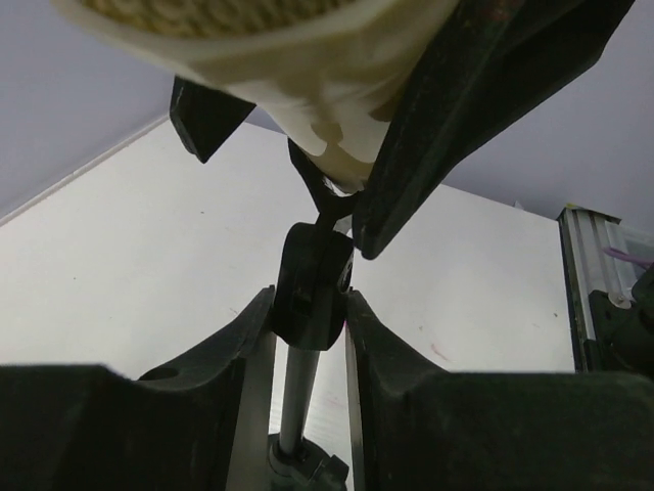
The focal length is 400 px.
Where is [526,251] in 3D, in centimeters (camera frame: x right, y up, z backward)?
(29.8, -0.1, -60.3)

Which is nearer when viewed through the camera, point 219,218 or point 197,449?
point 197,449

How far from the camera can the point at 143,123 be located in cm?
70.0

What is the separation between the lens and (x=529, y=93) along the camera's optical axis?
0.299 feet

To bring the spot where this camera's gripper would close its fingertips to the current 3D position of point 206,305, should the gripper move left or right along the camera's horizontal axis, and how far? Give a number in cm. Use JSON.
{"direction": "left", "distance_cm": 13.2}

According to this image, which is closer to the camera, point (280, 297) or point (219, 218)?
point (280, 297)

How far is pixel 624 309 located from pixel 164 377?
62.8cm

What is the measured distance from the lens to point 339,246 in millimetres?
134

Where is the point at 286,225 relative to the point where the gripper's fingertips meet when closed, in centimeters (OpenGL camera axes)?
(-5.4, 5.4, -41.6)

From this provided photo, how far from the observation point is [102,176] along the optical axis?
0.585 m

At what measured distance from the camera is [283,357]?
420 mm

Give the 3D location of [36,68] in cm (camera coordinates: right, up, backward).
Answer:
(-36.4, 22.6, -49.1)

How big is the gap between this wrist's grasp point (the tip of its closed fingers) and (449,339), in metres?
0.358

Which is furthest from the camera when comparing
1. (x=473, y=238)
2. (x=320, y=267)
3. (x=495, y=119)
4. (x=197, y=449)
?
(x=473, y=238)

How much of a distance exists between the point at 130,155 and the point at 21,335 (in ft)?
1.089

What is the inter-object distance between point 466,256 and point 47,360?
51.5cm

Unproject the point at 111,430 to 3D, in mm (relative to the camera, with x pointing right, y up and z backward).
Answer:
(-21, -17, -38)

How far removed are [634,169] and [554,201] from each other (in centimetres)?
12.1

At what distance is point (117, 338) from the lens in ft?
1.331

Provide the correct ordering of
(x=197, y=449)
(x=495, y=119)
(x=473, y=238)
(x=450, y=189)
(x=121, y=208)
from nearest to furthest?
(x=197, y=449) → (x=495, y=119) → (x=121, y=208) → (x=473, y=238) → (x=450, y=189)

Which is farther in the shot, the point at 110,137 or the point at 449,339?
the point at 110,137

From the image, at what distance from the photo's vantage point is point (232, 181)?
0.619m

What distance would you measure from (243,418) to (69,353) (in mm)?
394

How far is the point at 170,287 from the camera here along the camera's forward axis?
46.0 centimetres

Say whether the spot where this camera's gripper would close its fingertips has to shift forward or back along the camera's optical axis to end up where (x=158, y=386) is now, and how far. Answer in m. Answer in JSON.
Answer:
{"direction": "back", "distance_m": 0.085}

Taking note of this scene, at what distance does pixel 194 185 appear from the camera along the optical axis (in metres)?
0.600

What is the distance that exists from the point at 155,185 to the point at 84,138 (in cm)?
13.3
